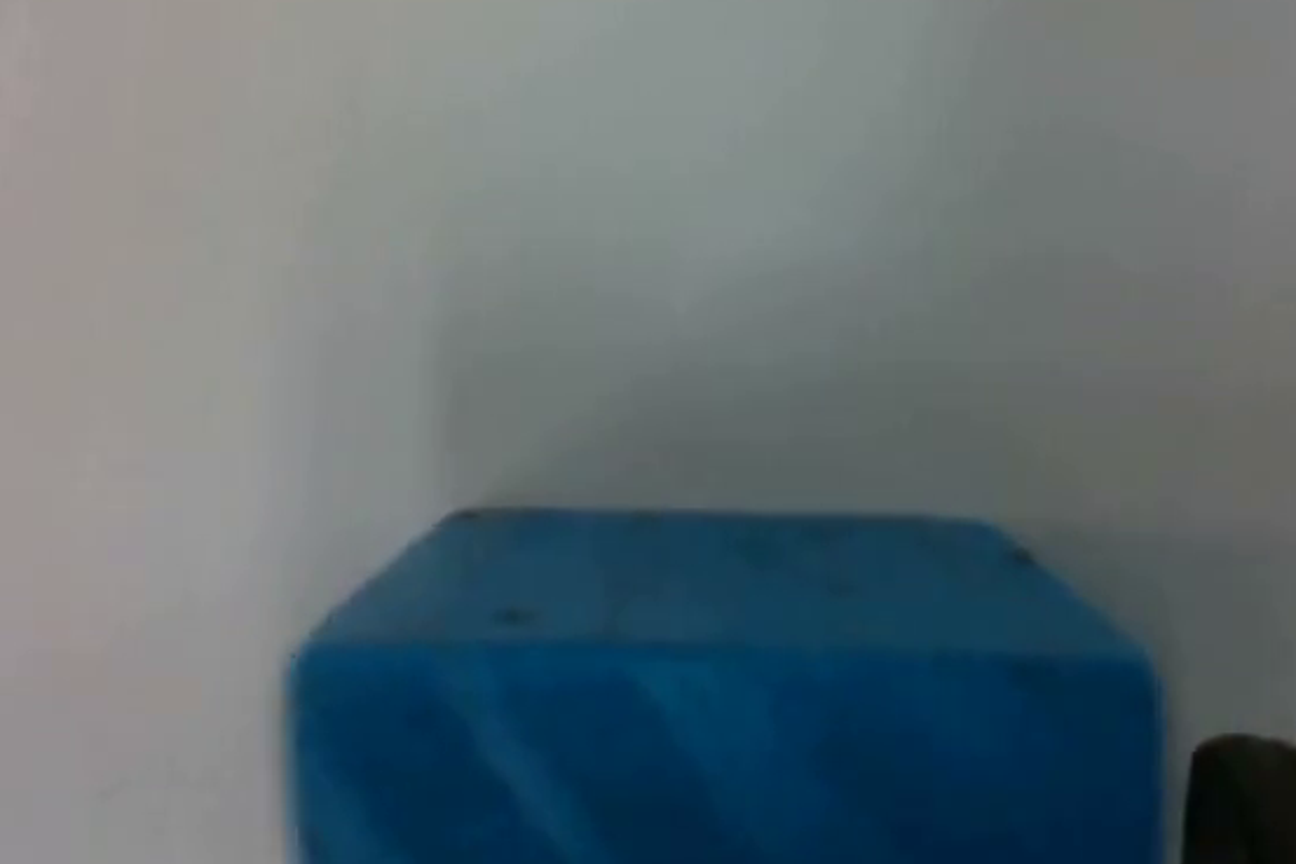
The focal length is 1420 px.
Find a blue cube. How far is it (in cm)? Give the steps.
Position in the image: (722, 752)
Edge pixels: (289, 743), (1161, 743)
Apparent size = 1161 - 289 = 872 px
True size ≈ 5.0 cm
Depth = focal length * true size / apparent size = 1420 * 5.0 / 872 = 8.1 cm
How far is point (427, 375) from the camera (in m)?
0.13
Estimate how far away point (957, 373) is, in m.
0.13
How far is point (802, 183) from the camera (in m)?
0.13
